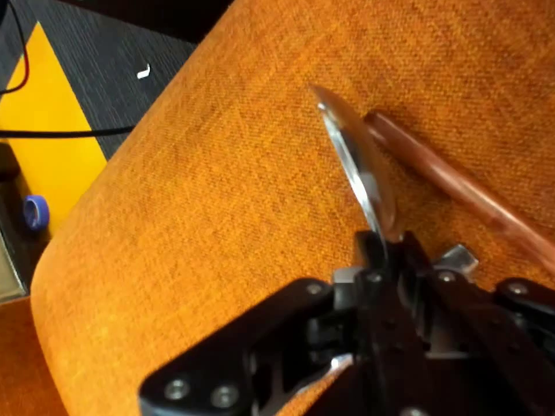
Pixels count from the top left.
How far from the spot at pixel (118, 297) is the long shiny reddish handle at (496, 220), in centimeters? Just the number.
25.0
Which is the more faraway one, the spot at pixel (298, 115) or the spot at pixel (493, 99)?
spot at pixel (298, 115)
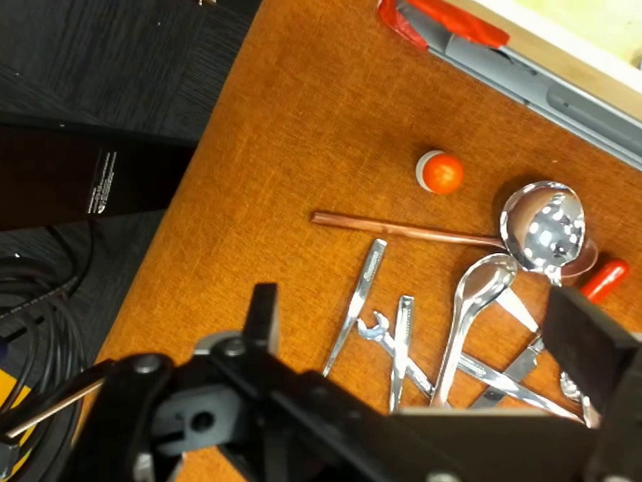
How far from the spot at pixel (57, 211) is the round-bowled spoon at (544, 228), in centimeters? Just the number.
36.9
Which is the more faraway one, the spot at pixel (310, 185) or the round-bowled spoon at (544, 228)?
spot at pixel (310, 185)
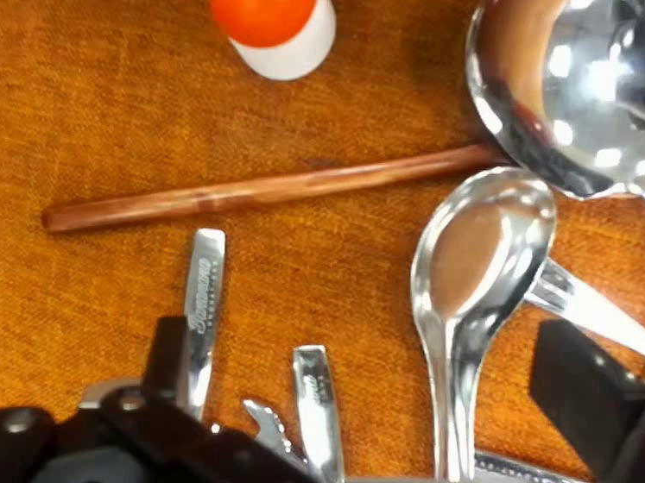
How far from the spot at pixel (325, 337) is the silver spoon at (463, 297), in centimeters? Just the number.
5.3
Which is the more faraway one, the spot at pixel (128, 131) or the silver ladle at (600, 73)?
spot at pixel (128, 131)
